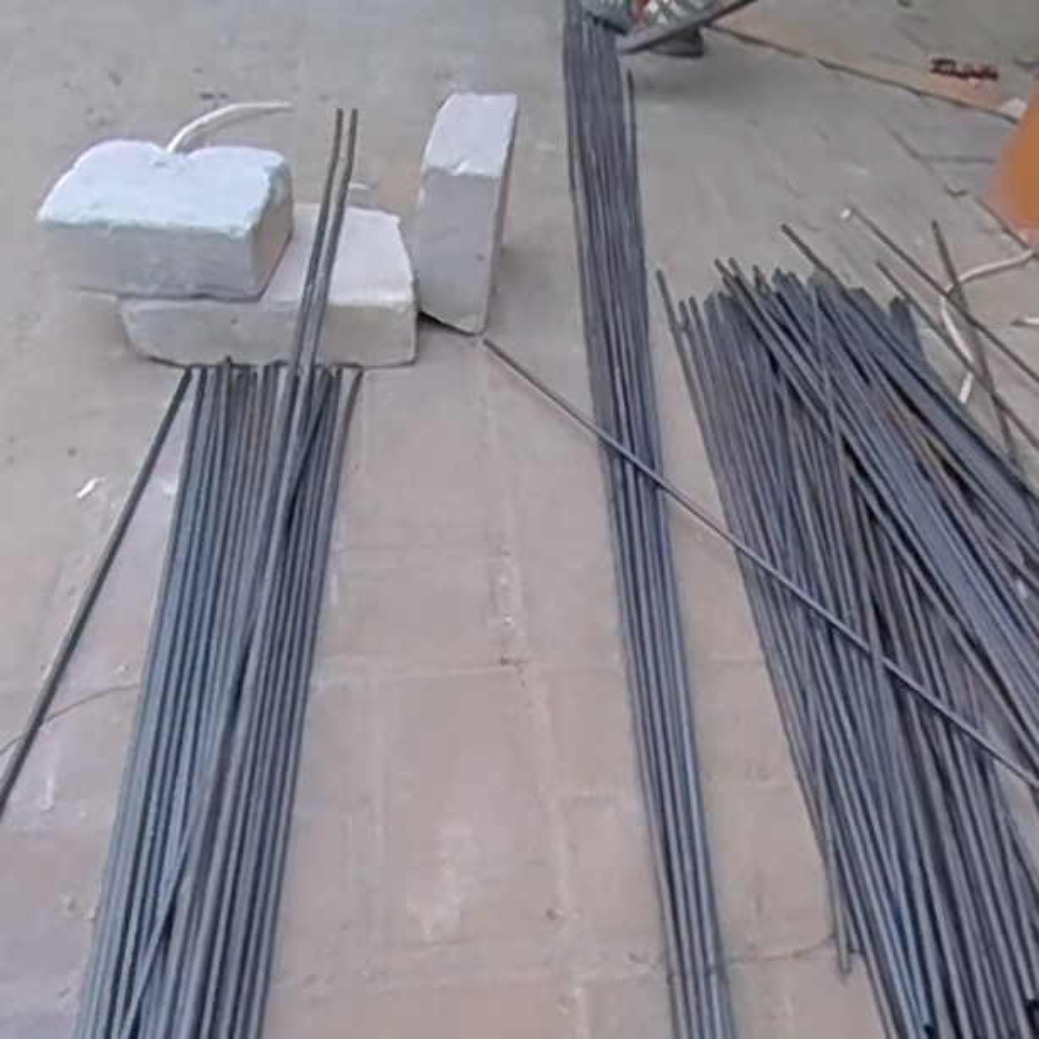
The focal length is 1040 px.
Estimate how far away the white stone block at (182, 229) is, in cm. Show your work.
Edges: (38, 213), (294, 226)
Physical size ~ 23.6 cm
Size in the image = sqrt((294 - 38)**2 + (226 - 213)**2) = 256 px
Depth = focal length * physical size / size in the image = 1040 * 23.6 / 256 = 95.9 cm
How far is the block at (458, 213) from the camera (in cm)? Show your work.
Edges: (478, 94), (446, 325)
Physical size ~ 23.5 cm
Size in the image = sqrt((478 - 446)**2 + (325 - 94)**2) = 233 px
Depth = focal length * physical size / size in the image = 1040 * 23.5 / 233 = 104.9 cm
